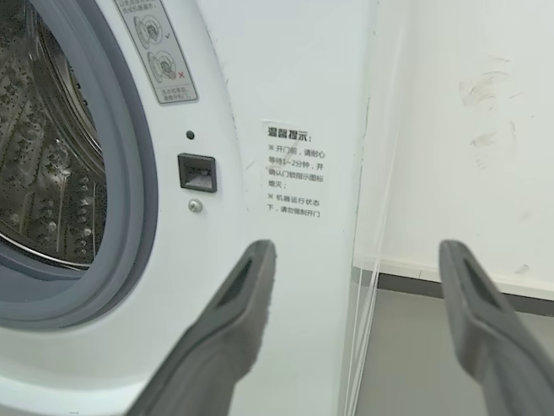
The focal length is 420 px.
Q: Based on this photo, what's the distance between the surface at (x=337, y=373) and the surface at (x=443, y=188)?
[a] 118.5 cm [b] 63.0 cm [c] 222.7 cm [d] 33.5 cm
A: [b] 63.0 cm
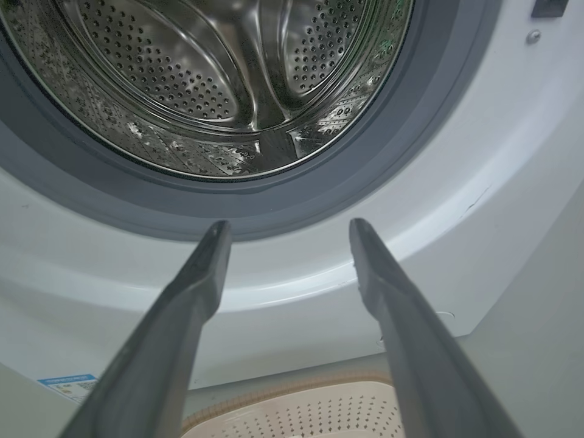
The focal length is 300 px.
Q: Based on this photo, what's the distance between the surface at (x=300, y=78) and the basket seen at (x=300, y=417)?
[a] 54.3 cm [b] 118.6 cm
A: [a] 54.3 cm
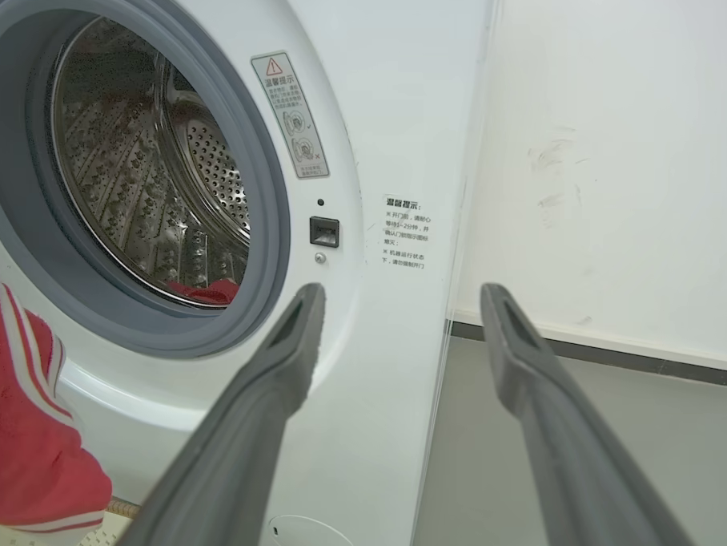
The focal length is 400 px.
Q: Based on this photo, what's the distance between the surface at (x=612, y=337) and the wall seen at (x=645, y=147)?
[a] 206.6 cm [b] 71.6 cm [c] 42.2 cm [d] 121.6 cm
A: [c] 42.2 cm
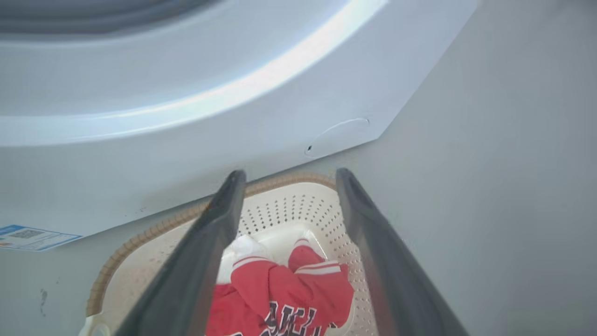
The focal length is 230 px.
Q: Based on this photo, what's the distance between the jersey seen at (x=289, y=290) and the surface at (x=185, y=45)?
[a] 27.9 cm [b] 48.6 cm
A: [a] 27.9 cm
